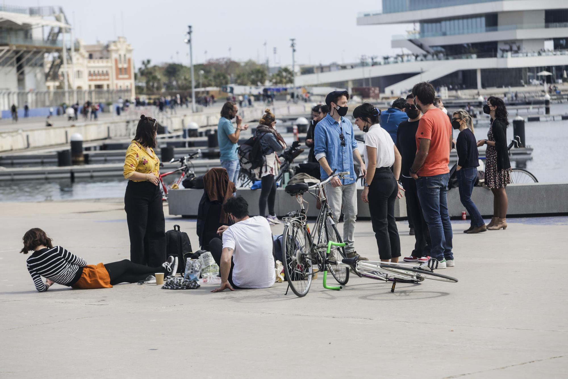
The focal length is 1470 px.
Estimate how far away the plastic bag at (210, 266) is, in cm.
1590.3
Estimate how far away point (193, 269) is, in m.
15.918
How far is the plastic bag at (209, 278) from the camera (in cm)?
1584.1
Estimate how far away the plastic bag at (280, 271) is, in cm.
1545.4
